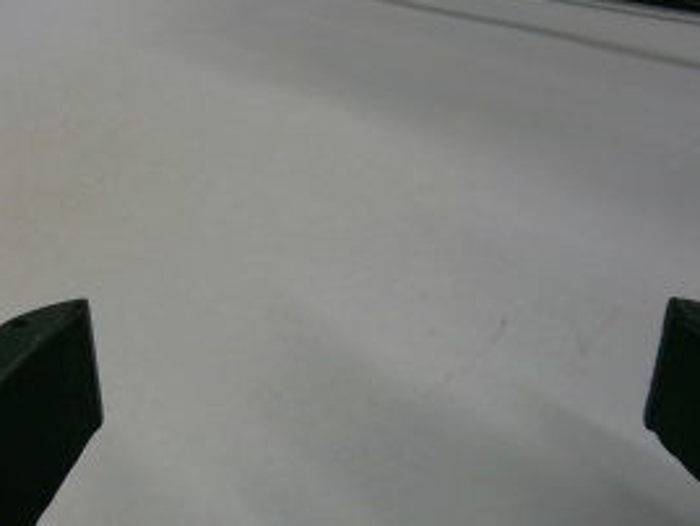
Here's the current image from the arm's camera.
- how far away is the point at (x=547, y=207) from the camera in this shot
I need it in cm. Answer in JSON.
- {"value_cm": 15.9}
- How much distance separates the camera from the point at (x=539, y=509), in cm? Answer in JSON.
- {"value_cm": 11.3}
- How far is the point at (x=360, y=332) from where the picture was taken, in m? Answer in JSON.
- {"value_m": 0.146}
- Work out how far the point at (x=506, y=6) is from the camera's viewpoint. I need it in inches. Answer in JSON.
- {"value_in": 8.6}
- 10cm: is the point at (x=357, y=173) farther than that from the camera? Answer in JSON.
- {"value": true}
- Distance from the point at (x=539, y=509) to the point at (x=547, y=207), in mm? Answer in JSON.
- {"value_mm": 81}
